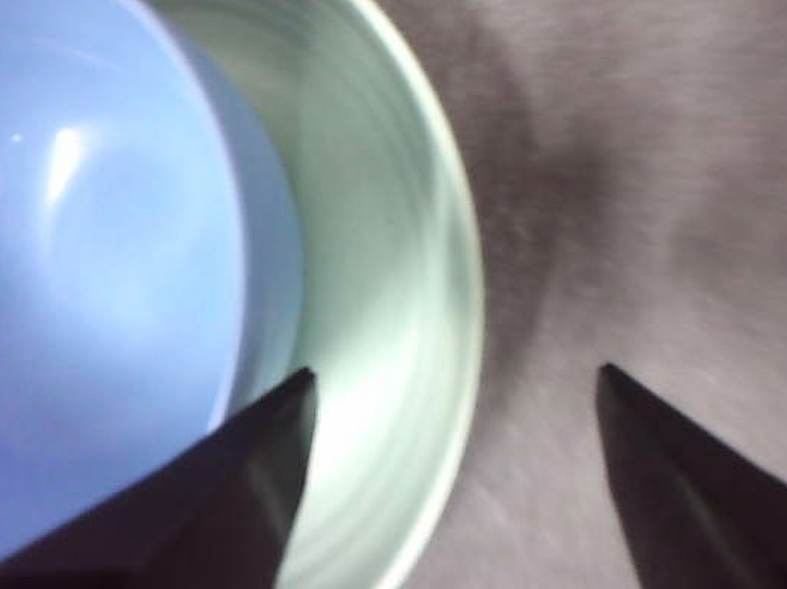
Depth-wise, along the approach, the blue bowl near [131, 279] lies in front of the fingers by 0.07m.
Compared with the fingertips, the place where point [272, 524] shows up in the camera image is lower.
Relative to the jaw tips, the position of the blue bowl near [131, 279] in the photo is higher.
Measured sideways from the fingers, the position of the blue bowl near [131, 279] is 0.09m left.
